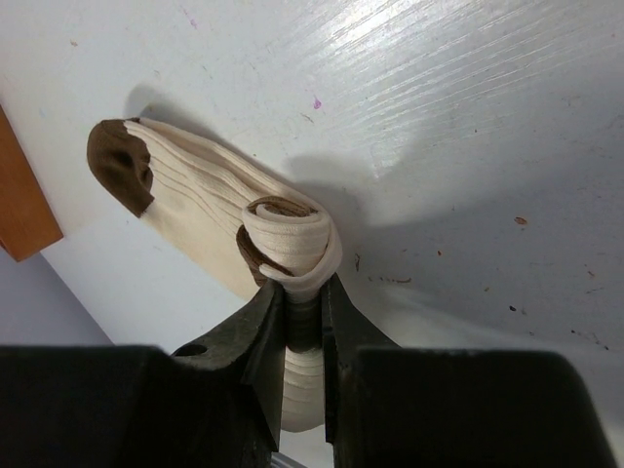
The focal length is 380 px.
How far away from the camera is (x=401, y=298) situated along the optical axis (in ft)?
0.472

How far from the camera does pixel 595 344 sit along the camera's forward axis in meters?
0.106

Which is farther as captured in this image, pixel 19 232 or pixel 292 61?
pixel 19 232

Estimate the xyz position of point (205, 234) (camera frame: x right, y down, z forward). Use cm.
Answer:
(-5.7, 0.1, 19.2)

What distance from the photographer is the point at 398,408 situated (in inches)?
1.21

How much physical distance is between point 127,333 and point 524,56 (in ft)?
1.809

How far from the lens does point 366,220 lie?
133 mm

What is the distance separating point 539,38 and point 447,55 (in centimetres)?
1.9

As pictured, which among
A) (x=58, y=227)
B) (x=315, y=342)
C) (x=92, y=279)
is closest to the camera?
(x=315, y=342)

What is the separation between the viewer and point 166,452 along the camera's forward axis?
4.0 cm

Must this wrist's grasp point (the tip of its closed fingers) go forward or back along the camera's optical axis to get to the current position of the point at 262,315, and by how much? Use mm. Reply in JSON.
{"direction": "back", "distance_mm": 53}

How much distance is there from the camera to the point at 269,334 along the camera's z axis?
0.089 metres

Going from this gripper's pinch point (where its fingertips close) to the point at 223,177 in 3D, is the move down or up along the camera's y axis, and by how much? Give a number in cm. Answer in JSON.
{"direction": "up", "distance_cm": 4.0}

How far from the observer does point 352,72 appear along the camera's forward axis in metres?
0.105

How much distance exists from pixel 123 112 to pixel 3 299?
1.812ft

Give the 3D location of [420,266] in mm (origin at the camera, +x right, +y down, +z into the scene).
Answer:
(34, 12, 129)

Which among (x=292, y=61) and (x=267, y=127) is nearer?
(x=292, y=61)

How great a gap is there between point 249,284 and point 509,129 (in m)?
0.139

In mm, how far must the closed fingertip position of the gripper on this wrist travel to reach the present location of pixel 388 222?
42

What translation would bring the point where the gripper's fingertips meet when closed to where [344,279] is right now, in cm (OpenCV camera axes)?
(1.6, 0.1, 0.9)

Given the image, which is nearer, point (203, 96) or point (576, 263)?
point (576, 263)

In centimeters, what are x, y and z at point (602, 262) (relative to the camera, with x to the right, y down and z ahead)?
(6.9, 0.8, 9.3)

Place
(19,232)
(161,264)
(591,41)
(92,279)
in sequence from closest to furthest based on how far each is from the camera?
(591,41) < (161,264) < (19,232) < (92,279)

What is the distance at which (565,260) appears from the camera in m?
0.098

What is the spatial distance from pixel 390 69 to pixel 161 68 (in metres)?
0.103

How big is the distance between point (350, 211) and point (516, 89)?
0.065 metres

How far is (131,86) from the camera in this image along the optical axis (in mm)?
174
